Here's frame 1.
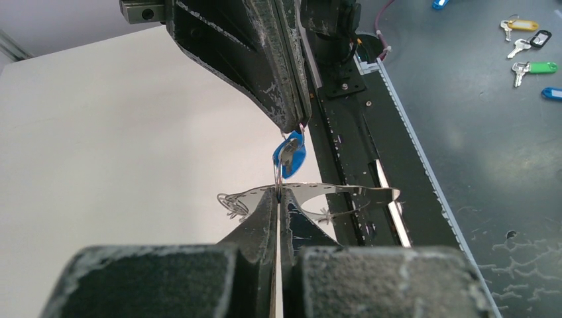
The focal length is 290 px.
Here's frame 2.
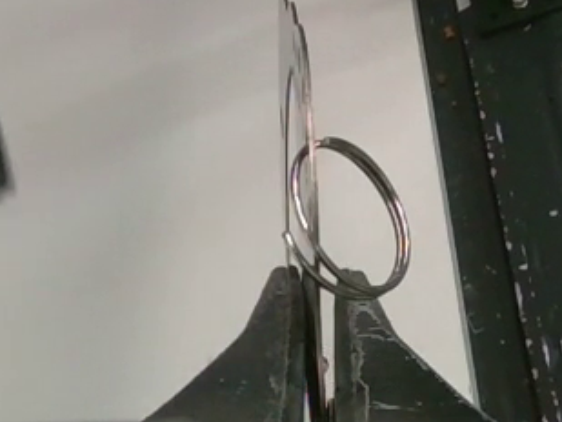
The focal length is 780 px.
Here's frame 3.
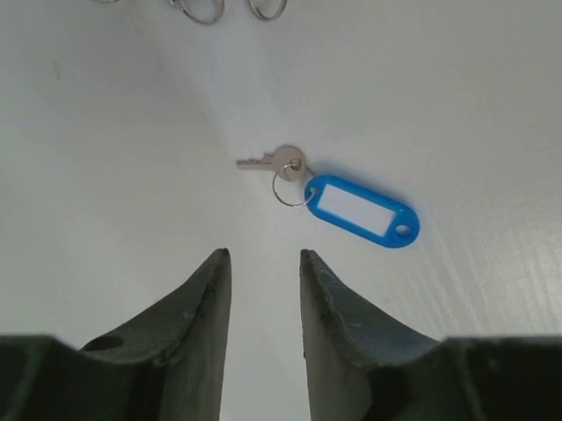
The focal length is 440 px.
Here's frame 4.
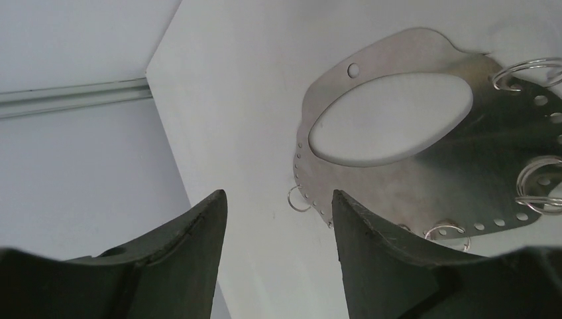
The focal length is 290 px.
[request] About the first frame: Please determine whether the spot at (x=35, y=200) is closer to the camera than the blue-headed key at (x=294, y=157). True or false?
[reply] false
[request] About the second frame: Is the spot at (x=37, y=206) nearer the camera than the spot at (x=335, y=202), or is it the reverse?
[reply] spot at (x=335, y=202)
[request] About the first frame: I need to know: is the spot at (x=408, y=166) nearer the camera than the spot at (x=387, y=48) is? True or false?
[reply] true
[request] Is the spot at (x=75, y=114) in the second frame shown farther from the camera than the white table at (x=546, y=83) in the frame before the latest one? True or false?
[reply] true
